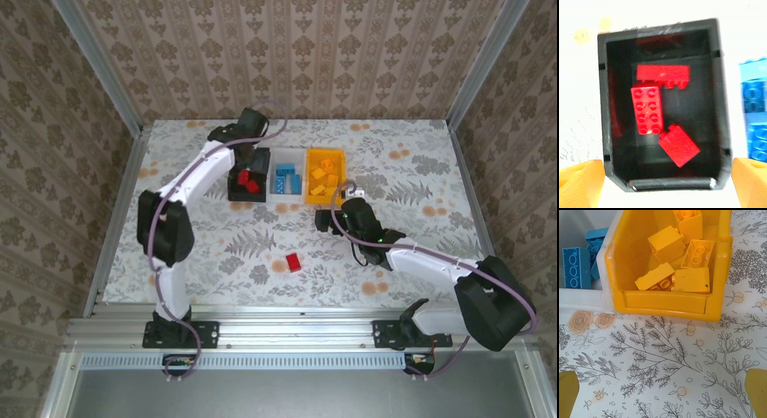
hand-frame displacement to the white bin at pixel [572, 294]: 11 cm to the left, 0 cm up and 14 cm forward
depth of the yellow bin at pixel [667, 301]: 18 cm
